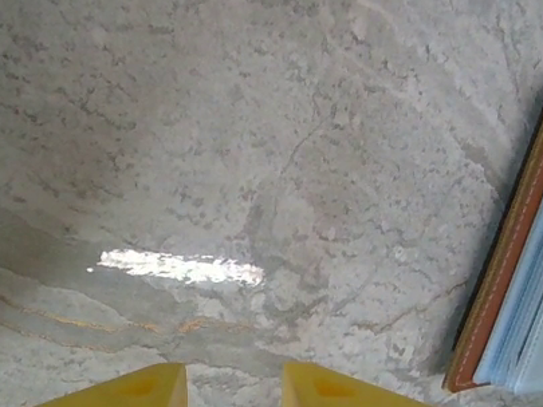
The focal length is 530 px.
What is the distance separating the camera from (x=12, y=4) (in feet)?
0.285

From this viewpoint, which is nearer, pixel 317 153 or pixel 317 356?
pixel 317 153

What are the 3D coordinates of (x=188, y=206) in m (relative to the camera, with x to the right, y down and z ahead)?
(-0.019, 0.001, 0.118)

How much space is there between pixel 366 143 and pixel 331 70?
0.91 inches

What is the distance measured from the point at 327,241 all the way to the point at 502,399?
0.417 ft

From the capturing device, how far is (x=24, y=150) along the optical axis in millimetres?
96

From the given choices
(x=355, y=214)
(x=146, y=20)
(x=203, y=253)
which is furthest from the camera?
(x=355, y=214)

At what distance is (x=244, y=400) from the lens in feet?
0.481

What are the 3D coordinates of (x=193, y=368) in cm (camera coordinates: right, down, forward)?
(-2.0, 4.2, 13.4)

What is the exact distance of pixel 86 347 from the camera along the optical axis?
0.381ft

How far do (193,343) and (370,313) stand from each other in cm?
5.7

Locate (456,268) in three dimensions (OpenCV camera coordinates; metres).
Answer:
(0.059, 0.021, 0.174)

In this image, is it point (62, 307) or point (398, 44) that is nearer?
point (62, 307)

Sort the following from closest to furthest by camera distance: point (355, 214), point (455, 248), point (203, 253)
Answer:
point (203, 253) < point (355, 214) < point (455, 248)

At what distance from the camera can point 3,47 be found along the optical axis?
8.8 centimetres

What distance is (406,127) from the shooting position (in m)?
0.143

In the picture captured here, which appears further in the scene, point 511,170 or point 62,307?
point 511,170

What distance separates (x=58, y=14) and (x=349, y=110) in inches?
2.81

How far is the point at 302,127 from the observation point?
0.126 m

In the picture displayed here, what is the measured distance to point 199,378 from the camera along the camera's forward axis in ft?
0.445

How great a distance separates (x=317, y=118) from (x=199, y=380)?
0.241 feet

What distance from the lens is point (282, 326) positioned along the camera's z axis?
0.144 meters

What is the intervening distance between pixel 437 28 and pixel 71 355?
0.393 feet
